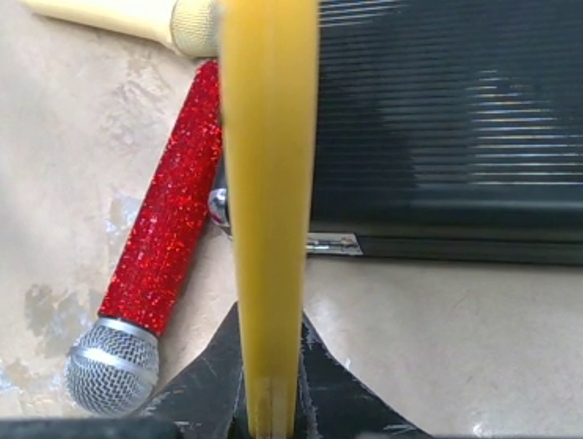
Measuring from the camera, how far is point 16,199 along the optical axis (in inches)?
18.06

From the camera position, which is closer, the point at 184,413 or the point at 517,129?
the point at 184,413

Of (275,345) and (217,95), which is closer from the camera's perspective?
(275,345)

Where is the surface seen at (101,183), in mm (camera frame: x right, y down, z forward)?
(-136, -26, 439)

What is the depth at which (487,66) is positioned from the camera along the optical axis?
1.027 ft

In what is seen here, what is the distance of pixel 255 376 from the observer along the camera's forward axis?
0.082 m

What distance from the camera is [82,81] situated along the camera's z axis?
49.7 centimetres

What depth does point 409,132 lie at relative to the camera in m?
0.308

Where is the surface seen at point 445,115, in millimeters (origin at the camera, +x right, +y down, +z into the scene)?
(75, -51, 307)

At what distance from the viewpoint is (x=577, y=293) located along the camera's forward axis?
1.012 ft

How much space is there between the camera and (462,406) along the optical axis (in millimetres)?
299

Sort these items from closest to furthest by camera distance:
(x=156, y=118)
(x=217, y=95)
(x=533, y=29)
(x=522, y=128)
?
(x=522, y=128)
(x=533, y=29)
(x=217, y=95)
(x=156, y=118)

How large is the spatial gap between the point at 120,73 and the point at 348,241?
267 millimetres

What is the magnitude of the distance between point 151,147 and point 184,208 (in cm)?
9.7

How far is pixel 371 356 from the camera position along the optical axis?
12.76 inches

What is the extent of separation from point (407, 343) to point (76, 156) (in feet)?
0.933

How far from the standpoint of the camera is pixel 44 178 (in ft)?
1.507

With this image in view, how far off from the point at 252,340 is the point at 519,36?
28.7 cm

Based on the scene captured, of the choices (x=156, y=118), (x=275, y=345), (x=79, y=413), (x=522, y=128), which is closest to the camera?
(x=275, y=345)

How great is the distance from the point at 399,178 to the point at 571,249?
3.36 inches

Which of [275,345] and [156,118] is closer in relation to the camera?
[275,345]

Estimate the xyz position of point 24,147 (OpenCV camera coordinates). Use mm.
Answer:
(-210, -57, 482)

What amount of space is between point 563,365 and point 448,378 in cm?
5.4
